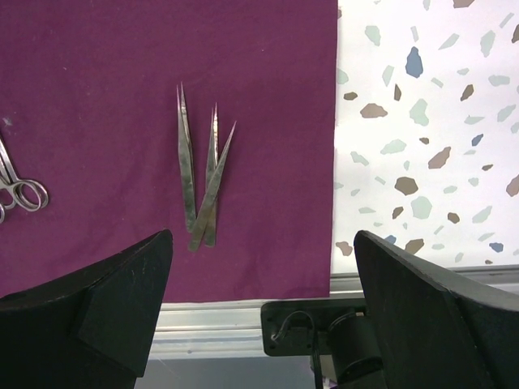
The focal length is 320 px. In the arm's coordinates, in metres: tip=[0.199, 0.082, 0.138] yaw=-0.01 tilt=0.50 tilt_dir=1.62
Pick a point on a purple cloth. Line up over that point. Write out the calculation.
Purple cloth: at (92, 69)
Spot straight below the gripper: (269, 164)
Gap right in the image ≈ -0.134 m
Gap up in the image ≈ 0.076 m
Image right, in the arm's axes = (cos(yaw), sin(yaw)) = (cos(-0.01), sin(-0.01)) = (1.000, -0.010)
Image up, in the arm's axes = (-sin(yaw), cos(yaw)) = (0.010, 1.000)
Move = gap right × image right + gap up × image up = -0.134 × (1.000, -0.010) + 0.076 × (0.010, 1.000) = (-0.133, 0.077) m
Goal = tip + move = (0.199, 0.082) + (-0.133, 0.077) = (0.066, 0.159) m
Distance to move = √((-0.133)² + 0.077²) = 0.154 m
Lined up to begin with (within 0.02 m)? 0.154 ≥ 0.02, so no
